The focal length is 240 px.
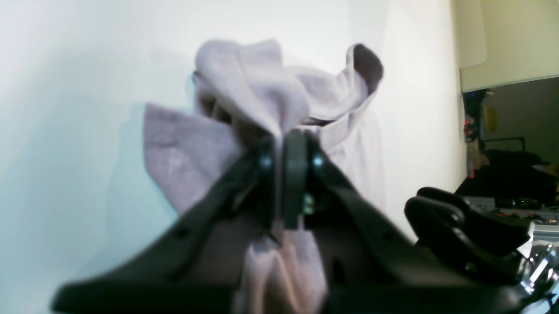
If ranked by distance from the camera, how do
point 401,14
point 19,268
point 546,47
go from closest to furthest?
point 19,268
point 401,14
point 546,47

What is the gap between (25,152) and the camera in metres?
0.09

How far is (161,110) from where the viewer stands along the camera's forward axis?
121 mm

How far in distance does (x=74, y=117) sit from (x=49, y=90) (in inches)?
0.50

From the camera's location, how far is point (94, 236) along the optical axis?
4.03 inches

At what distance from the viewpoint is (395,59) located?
1.267 ft

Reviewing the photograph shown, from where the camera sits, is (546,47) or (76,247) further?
(546,47)

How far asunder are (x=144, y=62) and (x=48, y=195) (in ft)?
0.24

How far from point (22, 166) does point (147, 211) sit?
0.160 ft

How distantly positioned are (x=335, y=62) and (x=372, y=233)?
0.23 meters

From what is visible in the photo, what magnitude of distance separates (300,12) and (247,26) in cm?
6.9

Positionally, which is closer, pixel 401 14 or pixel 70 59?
pixel 70 59

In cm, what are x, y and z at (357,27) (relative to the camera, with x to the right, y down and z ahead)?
(9.0, -16.2, 29.0)

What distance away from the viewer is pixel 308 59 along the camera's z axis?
0.712ft

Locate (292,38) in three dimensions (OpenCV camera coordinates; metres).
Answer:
(0.007, -0.103, 0.202)

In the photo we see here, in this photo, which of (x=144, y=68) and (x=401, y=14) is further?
(x=401, y=14)

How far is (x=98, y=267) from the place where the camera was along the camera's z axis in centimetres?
10.3

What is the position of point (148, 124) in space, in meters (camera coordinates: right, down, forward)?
(-0.068, -0.018, 0.118)

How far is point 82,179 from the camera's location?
0.10 metres

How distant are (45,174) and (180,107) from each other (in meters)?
0.06

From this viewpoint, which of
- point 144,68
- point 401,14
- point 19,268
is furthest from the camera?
point 401,14

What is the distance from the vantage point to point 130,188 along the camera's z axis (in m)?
0.11

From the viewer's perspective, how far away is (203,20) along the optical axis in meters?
0.14
